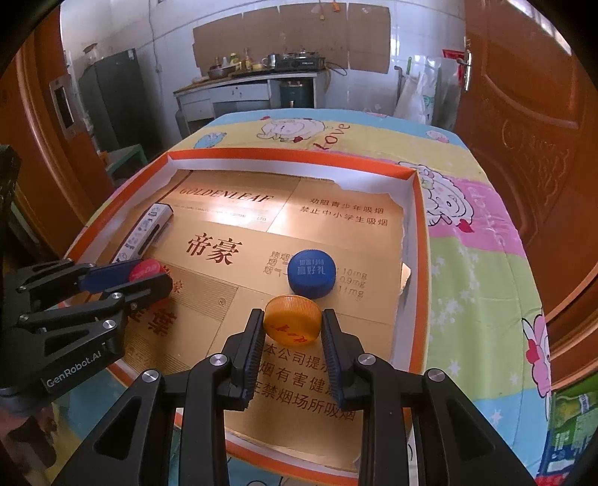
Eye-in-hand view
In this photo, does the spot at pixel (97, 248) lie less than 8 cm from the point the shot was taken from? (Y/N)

N

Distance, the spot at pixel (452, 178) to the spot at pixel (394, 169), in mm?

Best guess: 123 mm.

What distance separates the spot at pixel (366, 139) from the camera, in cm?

Looks like 30.0 cm.

